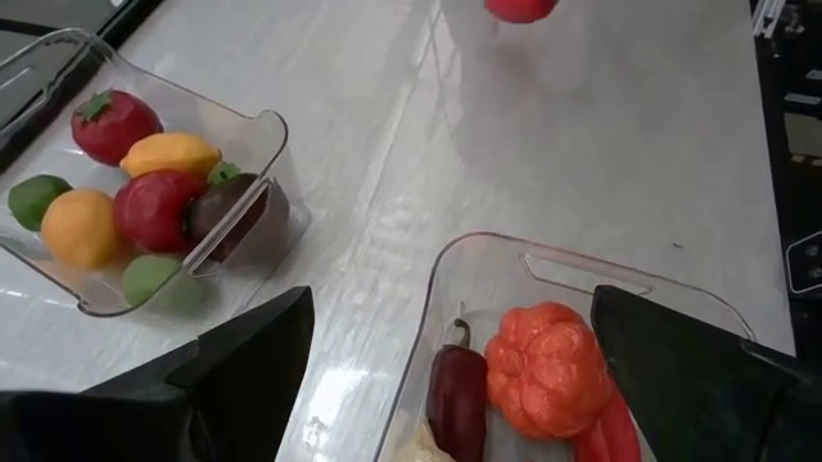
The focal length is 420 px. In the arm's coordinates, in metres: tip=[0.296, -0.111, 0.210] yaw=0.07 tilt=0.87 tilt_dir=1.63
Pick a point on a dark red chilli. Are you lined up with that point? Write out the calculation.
Dark red chilli: pixel (455, 393)
Where the gripper would land if lowered vertically: (428, 409)
Gap right in the picture: about 0.018 m
Gap up in the picture: about 0.008 m
Picture right, in the arm's axes = (cos(yaw), sin(yaw)) = (cos(0.07), sin(0.07)) = (0.998, 0.070)
Picture up, in the arm's axes = (-sin(yaw), cos(yaw)) = (-0.070, 0.998)
Move = gap right * picture right + gap up * picture up = 0.018 * (0.998, 0.070) + 0.008 * (-0.070, 0.998) = (0.017, 0.009) m
New position = tip + move = (0.296, -0.111) + (0.017, 0.009) = (0.313, -0.102) m
Distance to move = sqrt(0.017^2 + 0.009^2) = 0.019 m
Lined up (within 0.02 m)? 0.019 < 0.02, so yes
